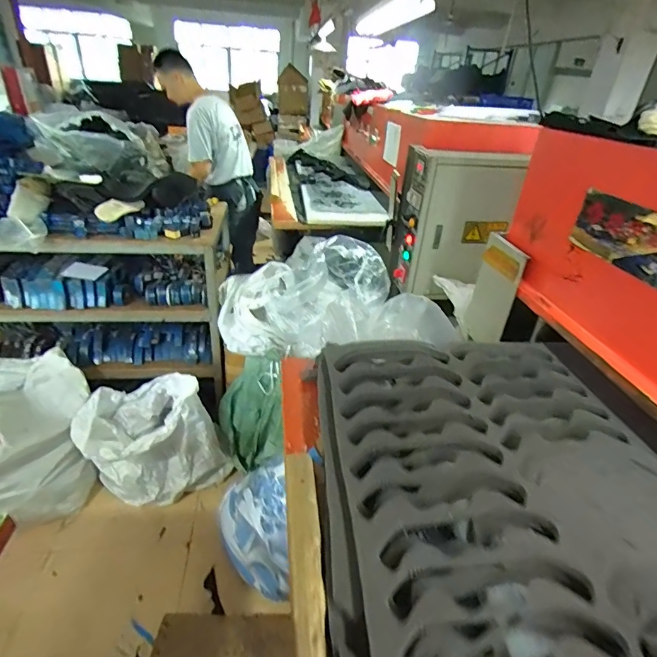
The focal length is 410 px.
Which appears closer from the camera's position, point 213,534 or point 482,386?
point 482,386

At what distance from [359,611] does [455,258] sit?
126.2 cm

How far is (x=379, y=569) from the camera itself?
0.476 m

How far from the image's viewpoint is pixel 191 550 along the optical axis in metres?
1.546

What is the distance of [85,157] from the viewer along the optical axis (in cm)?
211.0

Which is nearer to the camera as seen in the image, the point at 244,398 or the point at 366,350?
the point at 366,350

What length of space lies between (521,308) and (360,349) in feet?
1.379

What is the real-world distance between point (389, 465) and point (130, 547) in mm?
1378

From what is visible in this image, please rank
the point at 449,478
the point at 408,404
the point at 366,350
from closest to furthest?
the point at 449,478, the point at 408,404, the point at 366,350

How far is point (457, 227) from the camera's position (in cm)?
142.9

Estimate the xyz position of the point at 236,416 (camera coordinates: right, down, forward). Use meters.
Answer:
(-0.376, 0.361, 1.683)

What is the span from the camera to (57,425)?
151.7 cm

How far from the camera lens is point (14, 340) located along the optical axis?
1690 mm

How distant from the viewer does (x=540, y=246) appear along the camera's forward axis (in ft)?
2.963

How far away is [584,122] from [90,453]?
1.666 m

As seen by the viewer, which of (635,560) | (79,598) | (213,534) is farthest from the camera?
(213,534)

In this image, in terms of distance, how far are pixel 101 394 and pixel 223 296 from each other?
599 millimetres

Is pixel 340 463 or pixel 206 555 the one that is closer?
pixel 340 463

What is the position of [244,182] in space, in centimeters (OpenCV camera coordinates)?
(-48.0, -83.2, 234.1)

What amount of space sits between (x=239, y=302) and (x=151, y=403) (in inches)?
20.61

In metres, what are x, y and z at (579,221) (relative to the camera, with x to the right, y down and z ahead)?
(0.485, -0.207, 0.794)

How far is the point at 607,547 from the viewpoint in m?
0.485

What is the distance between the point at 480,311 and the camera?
46.67 inches
